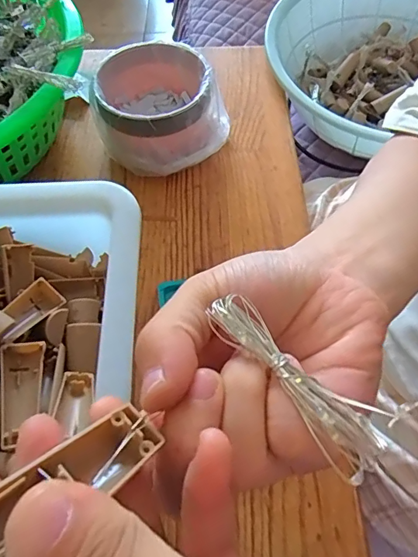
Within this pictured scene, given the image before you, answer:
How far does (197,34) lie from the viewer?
75.0cm

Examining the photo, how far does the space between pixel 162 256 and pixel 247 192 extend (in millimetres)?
109

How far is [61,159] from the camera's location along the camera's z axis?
1.571 feet

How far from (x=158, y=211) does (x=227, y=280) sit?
0.297 m

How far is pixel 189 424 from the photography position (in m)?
0.139

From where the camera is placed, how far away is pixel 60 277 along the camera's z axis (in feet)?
1.029

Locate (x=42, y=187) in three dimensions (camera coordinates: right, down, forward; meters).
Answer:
(-0.115, -0.064, 0.309)

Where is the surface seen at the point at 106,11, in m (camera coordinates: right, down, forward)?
(-0.359, -0.925, 1.437)

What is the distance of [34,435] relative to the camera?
127 mm

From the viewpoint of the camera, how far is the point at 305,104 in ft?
1.661

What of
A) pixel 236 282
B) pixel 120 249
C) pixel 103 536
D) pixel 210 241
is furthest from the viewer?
pixel 210 241

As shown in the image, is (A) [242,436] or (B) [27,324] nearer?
(A) [242,436]

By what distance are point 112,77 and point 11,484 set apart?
1.388 feet

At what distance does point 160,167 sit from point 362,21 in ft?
1.436

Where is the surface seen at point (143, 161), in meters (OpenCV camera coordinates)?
(-0.065, -0.117, 0.439)

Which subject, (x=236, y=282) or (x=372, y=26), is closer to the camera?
(x=236, y=282)

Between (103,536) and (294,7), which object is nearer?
(103,536)

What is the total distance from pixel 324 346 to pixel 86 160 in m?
0.388

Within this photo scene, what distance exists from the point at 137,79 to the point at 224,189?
0.156m

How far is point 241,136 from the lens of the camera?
49.2 centimetres

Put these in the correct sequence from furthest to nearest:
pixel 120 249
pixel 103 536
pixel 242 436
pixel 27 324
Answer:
pixel 120 249 > pixel 27 324 > pixel 242 436 > pixel 103 536

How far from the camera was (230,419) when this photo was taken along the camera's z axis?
0.461ft

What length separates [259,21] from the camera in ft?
2.350
